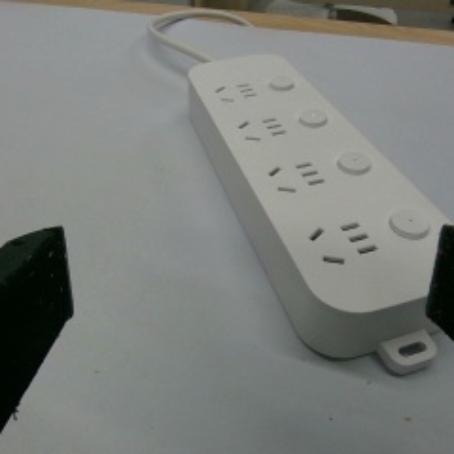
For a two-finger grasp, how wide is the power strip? About 7.2 centimeters across.
